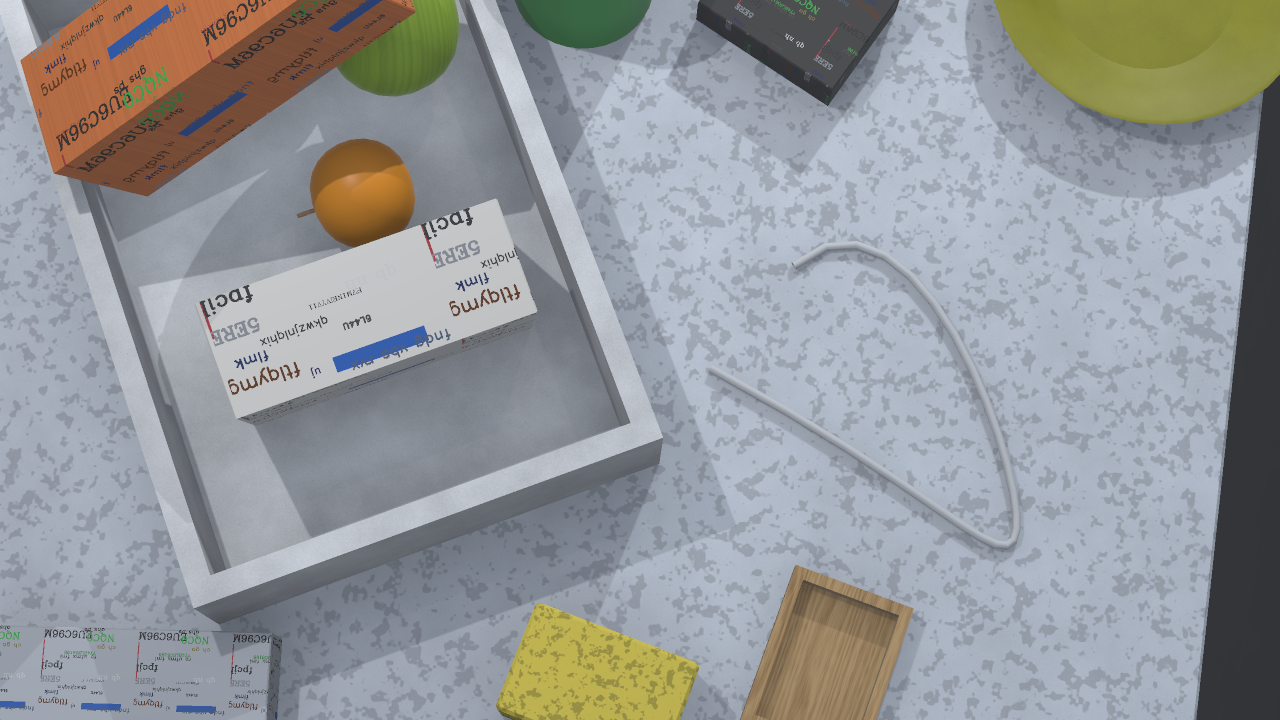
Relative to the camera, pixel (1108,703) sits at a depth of 1.16 m.
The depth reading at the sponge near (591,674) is 1.12 m.
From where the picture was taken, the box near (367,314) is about 1.10 m away.
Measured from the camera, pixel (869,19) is 1.23 m away.
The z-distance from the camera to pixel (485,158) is 1.23 m.
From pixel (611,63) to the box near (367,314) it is 0.25 m.
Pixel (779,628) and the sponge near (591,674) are 0.11 m apart.
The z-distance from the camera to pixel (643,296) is 1.21 m.
